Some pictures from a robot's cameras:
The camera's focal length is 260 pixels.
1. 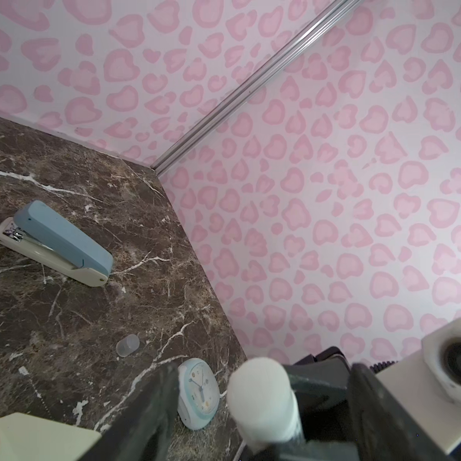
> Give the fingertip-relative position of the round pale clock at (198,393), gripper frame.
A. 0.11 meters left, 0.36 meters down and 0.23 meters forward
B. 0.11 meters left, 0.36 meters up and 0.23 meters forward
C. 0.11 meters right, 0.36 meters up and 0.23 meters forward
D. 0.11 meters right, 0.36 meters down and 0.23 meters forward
A
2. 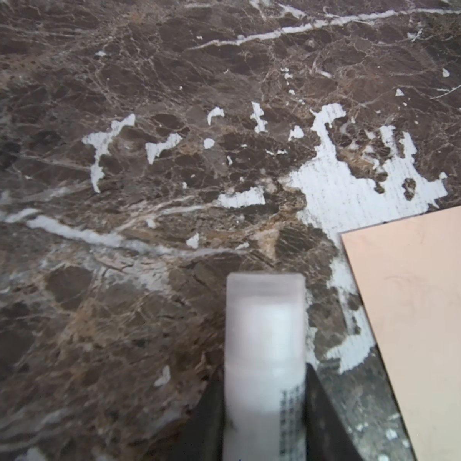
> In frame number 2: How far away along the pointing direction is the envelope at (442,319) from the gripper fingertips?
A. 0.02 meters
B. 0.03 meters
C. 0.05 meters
B
